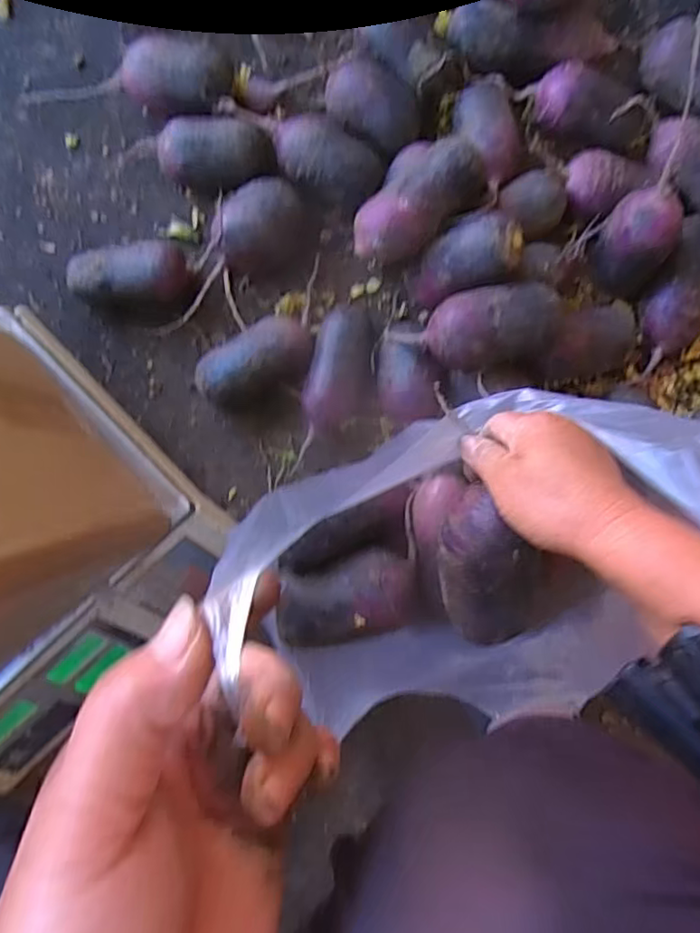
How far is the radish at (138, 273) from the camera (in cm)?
59.5
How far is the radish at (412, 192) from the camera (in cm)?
54.2
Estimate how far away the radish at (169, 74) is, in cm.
59.6
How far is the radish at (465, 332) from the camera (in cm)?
54.3
